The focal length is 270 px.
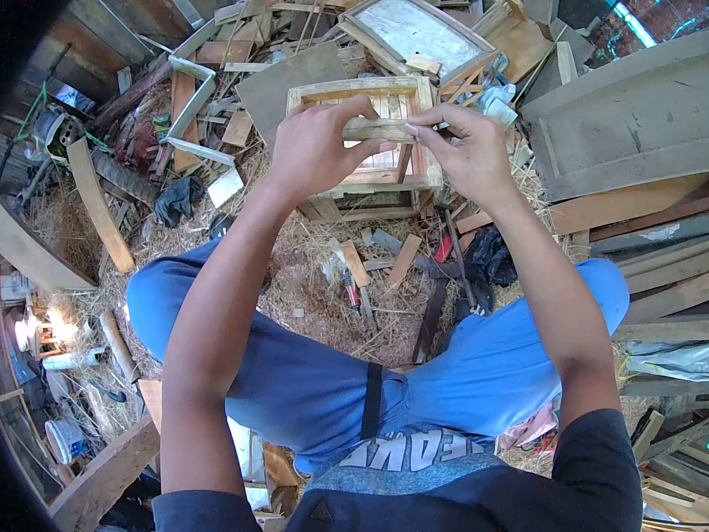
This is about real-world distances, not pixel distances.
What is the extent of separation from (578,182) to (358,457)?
826 mm

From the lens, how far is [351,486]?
0.681 ft

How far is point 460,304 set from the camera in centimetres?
68.7

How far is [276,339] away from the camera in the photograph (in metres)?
0.383

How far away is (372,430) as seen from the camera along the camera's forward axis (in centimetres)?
35.3

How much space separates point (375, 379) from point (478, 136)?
38.0 centimetres

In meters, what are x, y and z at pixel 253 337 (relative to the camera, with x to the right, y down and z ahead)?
(-0.147, 0.100, 0.364)

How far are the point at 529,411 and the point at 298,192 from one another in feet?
1.473

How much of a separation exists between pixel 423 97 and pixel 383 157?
0.151 metres

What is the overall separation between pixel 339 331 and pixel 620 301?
66.7cm

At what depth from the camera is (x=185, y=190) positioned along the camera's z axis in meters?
0.756

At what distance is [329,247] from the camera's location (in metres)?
0.727

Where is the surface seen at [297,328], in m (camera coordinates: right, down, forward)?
(-0.168, 0.178, 0.766)

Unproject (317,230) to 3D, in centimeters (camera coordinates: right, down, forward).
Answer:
(-10.2, -9.5, 74.2)

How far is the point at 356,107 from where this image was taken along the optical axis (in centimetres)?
24.7

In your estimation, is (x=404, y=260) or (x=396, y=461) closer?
(x=396, y=461)

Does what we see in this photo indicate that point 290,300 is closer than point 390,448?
No

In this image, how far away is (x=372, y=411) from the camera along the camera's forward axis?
0.377 meters

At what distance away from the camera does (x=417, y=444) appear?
272mm

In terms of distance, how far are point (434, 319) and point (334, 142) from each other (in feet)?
1.899
